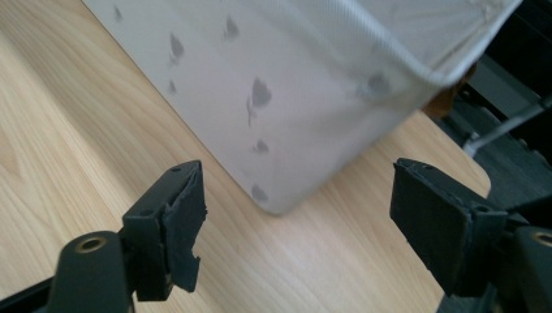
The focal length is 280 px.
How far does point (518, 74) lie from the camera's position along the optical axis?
1388mm

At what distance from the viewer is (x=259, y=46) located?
0.561ft

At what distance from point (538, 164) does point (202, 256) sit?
7.851ft

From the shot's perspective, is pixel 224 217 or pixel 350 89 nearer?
pixel 350 89

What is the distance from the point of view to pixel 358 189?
0.33m

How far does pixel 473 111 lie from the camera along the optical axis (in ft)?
6.38

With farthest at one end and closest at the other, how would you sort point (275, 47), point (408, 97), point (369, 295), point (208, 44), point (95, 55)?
point (95, 55) → point (369, 295) → point (208, 44) → point (275, 47) → point (408, 97)

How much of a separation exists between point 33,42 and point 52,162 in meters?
0.14

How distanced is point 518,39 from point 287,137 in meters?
1.71

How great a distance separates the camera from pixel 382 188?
33.7 centimetres

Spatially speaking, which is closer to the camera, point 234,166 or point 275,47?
point 275,47

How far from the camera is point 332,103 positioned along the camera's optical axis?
0.519 ft

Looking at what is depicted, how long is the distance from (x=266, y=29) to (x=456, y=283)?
0.15m

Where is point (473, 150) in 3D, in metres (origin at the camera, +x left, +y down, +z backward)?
(-1.168, -0.033, -1.660)

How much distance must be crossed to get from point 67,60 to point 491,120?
2399mm

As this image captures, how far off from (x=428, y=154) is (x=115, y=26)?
417 mm

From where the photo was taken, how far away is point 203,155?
282mm

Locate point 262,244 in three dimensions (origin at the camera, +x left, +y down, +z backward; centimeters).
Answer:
(1.2, 8.1, -25.9)

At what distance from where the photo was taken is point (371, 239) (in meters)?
0.30

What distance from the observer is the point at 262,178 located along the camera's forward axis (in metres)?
0.24

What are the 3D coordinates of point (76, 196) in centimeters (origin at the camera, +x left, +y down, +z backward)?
(16.1, 3.2, -22.7)

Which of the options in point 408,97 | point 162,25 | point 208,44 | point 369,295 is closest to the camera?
point 408,97

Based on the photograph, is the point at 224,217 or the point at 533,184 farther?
the point at 533,184
